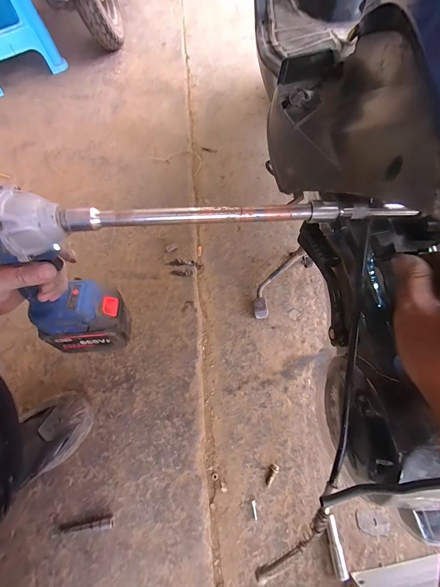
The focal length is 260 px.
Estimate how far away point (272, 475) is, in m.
0.470
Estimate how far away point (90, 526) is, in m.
0.411
